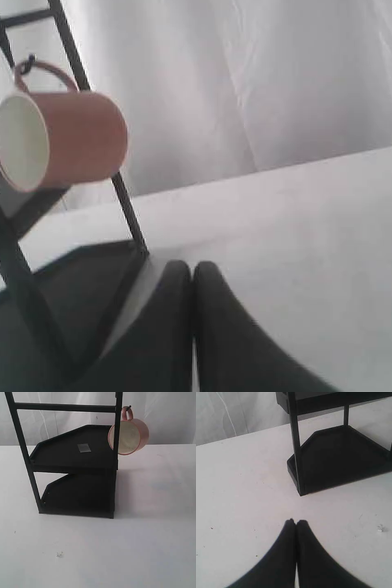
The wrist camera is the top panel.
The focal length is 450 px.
In camera coordinates, the point at [70, 103] has a depth of 384mm.
From where the picture was taken, the mug near [66, 139] is about 372mm away.
The actual distance between the white table near [332, 232] and the mug near [66, 139] is close to 351mm.
Of the white table near [332, 232] and the point at [91, 159], the shallower in depth is the point at [91, 159].
The point at [2, 327] has a depth from the camera of 533mm.
